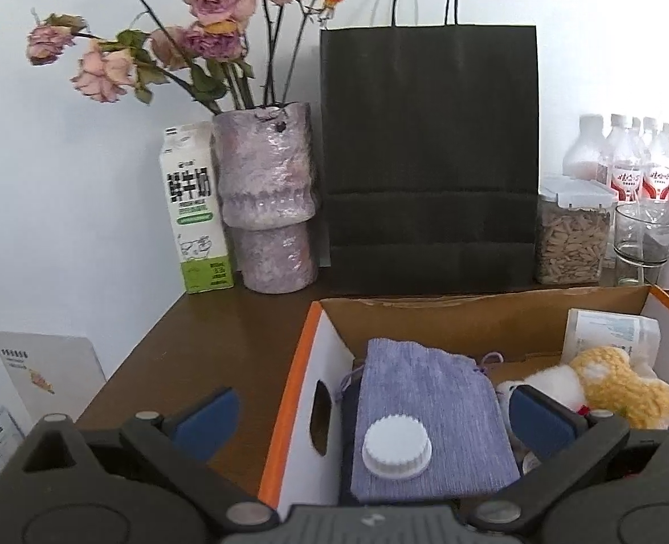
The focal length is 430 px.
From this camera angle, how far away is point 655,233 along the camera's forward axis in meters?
0.473

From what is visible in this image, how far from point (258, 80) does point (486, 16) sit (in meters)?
0.319

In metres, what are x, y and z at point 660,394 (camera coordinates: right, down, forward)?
(0.217, 0.082, 0.214)

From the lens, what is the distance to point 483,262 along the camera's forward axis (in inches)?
19.69

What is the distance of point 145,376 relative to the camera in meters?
0.413

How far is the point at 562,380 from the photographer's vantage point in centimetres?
26.3

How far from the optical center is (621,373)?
24.4cm

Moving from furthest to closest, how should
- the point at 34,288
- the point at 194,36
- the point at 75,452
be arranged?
1. the point at 34,288
2. the point at 194,36
3. the point at 75,452

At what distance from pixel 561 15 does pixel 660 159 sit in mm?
255

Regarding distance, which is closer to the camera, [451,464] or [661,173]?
[451,464]

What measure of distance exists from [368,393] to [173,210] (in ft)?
1.303

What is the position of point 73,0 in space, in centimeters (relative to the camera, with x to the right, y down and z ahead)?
(-47.9, -48.2, 53.5)

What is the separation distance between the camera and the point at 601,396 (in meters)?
0.240

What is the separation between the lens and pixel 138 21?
1.782ft

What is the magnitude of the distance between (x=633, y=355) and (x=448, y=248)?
0.266 metres

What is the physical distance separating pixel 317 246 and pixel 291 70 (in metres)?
0.247

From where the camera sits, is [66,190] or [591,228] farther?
[66,190]

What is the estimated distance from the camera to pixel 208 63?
465 millimetres

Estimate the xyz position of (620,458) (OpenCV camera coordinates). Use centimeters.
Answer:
(6.3, 4.1, 7.2)

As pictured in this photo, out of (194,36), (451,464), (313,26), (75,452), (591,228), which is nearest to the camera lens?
(75,452)

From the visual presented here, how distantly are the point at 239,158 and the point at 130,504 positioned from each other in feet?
1.544

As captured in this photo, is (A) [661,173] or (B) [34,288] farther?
(B) [34,288]

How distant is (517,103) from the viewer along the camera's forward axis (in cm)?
41.9
